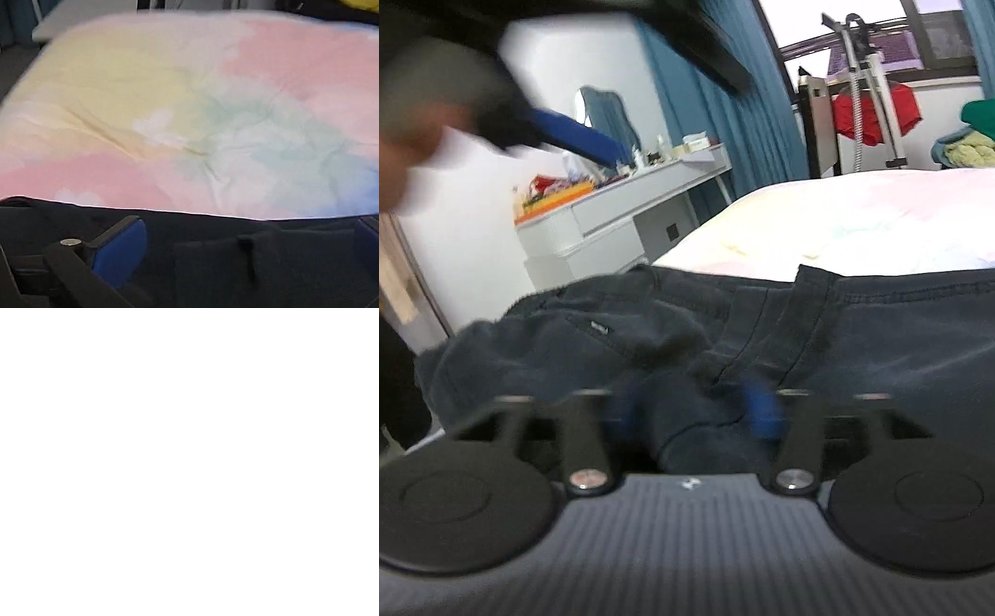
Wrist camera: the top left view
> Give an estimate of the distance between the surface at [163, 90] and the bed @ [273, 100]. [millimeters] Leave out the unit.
160
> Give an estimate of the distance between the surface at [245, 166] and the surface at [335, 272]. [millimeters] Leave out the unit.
187
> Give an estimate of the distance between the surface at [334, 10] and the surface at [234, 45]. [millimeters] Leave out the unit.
898
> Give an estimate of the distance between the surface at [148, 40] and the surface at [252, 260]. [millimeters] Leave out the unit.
445
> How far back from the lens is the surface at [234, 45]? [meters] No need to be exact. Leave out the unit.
0.63
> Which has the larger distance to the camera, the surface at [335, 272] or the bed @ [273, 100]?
bed @ [273, 100]
